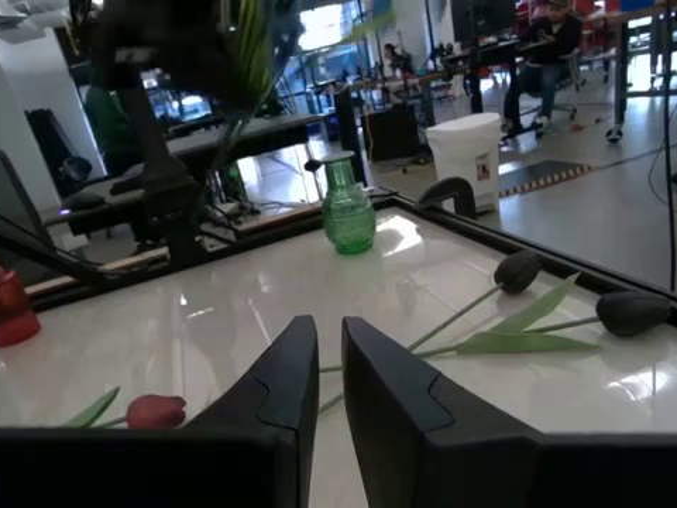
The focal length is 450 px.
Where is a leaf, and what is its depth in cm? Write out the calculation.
Position in the image: (514, 325)
Edge pixels: (503, 332), (573, 286)
Apparent size = √((573 − 503)² + (332 − 286)²) = 84 px
Real size ≈ 6.8 cm
Depth = focal length × real size ÷ apparent size = 450 × 6.8 ÷ 84 = 36.4 cm
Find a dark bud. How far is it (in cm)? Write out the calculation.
Position in the image: (632, 311)
Edge pixels: (633, 292), (633, 335)
Apparent size = 335 − 292 = 43 px
Real size ≈ 3.3 cm
Depth = focal length × real size ÷ apparent size = 450 × 3.3 ÷ 43 = 34.5 cm
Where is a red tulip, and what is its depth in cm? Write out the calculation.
Position in the image: (157, 411)
Edge pixels: (127, 412), (184, 412)
Apparent size = 184 − 127 = 57 px
Real size ≈ 4.4 cm
Depth = focal length × real size ÷ apparent size = 450 × 4.4 ÷ 57 = 34.7 cm
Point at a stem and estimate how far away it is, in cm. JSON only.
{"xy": [591, 319], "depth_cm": 37.5}
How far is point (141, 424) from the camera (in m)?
0.351
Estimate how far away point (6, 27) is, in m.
4.994
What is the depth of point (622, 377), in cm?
31.2
